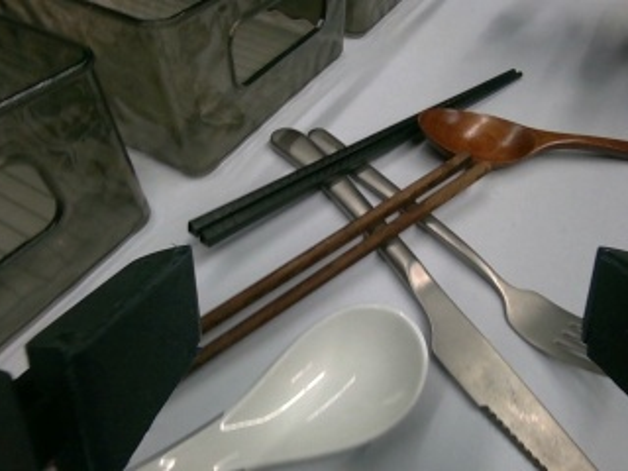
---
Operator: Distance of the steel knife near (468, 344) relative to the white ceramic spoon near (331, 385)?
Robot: 0.056 m
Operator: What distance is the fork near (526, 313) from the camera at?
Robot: 0.166 m
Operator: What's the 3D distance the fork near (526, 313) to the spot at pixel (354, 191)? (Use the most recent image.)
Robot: 0.093 m
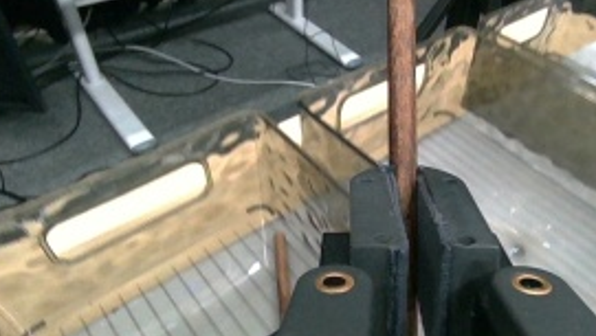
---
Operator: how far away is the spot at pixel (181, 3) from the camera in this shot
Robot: 1.992 m
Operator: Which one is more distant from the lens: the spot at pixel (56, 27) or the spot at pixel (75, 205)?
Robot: the spot at pixel (56, 27)
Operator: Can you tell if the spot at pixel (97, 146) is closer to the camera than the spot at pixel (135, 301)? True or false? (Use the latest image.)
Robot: false
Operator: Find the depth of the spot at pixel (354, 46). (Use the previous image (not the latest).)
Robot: 0.295 m
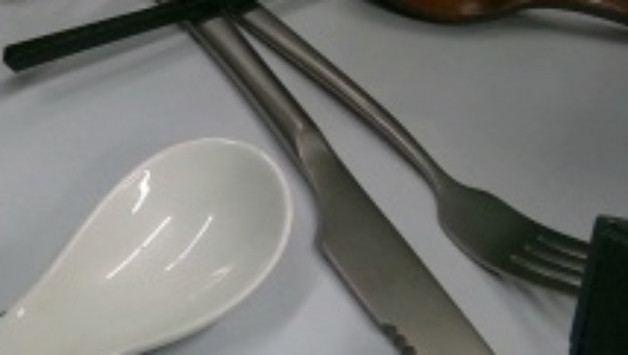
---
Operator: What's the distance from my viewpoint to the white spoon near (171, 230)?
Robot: 0.143 m
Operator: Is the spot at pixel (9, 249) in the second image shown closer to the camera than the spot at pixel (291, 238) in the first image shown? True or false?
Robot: false
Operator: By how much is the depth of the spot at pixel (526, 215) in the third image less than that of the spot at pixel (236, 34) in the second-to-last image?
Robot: 1.641 m
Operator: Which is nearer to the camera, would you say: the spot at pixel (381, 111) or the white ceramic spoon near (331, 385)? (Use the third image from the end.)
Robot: the white ceramic spoon near (331, 385)
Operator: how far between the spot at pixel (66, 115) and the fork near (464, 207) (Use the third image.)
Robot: 0.115 m
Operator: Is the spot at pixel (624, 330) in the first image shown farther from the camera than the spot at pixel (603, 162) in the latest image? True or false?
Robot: false
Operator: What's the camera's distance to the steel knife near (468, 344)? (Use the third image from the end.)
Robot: 0.157 m
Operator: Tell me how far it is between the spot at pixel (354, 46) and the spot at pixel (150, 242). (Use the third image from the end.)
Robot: 0.197 m
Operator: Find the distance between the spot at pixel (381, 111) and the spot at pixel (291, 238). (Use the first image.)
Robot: 0.107 m
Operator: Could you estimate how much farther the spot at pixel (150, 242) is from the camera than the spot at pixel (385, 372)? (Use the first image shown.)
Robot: 0.052 m
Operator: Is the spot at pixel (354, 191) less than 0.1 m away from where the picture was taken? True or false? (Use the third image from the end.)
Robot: false
